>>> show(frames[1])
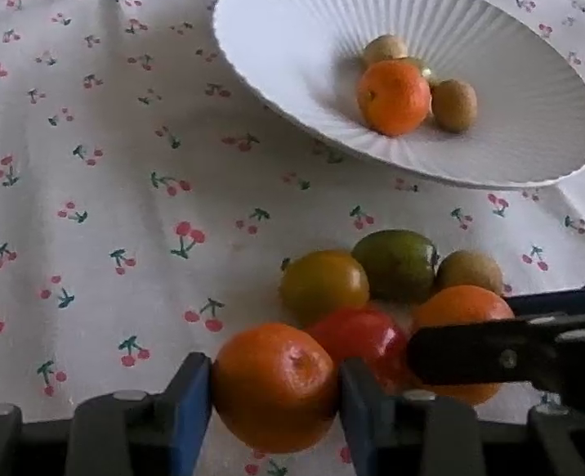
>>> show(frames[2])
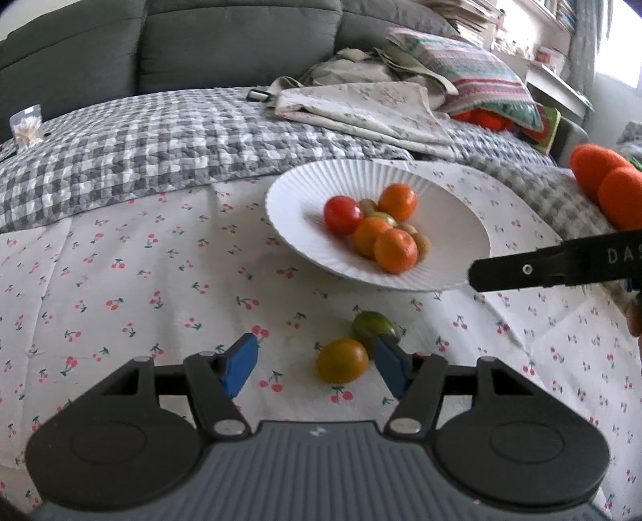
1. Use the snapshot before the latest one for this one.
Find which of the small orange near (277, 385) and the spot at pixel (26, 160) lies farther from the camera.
the spot at pixel (26, 160)
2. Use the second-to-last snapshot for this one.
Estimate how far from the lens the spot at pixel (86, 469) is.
approx. 7cm
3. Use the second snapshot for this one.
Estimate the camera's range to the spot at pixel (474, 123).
approx. 63cm
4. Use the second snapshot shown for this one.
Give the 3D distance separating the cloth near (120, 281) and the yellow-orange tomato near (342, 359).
approx. 20cm
